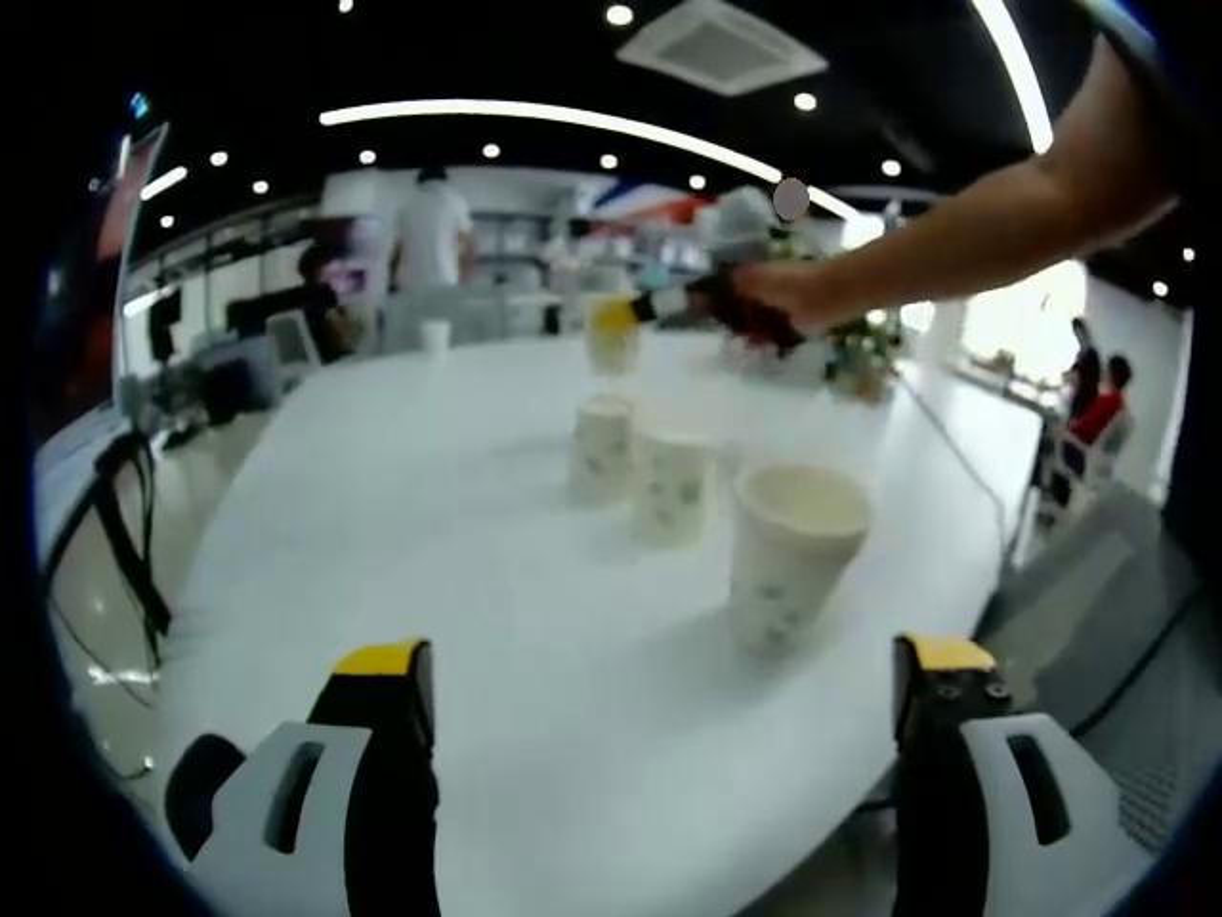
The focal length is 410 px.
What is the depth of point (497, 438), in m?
0.479
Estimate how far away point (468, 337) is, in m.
1.252
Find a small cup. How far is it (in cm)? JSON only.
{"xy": [673, 482], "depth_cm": 30.7}
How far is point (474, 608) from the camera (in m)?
0.236
